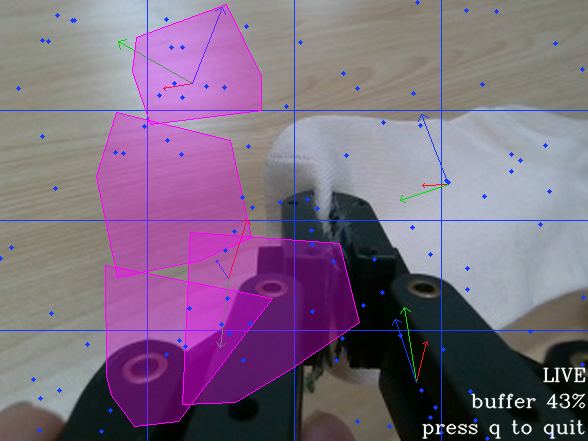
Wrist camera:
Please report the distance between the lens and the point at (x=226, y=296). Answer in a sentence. The camera sees the point at (x=226, y=296) at a depth of 16cm.
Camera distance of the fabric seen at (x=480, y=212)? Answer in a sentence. Judging by eye, the fabric seen at (x=480, y=212) is 13cm from the camera.
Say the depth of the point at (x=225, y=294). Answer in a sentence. The picture puts the point at (x=225, y=294) at a depth of 16cm.
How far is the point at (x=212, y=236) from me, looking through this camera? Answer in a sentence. Judging by eye, the point at (x=212, y=236) is 17cm from the camera.
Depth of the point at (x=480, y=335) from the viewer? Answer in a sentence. From the lens, the point at (x=480, y=335) is about 6cm away.
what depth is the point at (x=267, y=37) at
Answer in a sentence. Measured from the camera, the point at (x=267, y=37) is 27cm away.
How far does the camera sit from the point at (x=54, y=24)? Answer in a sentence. The depth of the point at (x=54, y=24) is 24cm.
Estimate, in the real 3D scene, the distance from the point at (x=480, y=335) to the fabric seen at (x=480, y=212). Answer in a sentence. The Euclidean distance from the point at (x=480, y=335) to the fabric seen at (x=480, y=212) measures 8cm.
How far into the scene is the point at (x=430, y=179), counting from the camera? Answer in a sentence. The point at (x=430, y=179) appears at a camera distance of 13cm.
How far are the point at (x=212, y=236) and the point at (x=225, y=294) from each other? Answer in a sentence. Measured in 3D, the distance from the point at (x=212, y=236) to the point at (x=225, y=294) is 3cm.
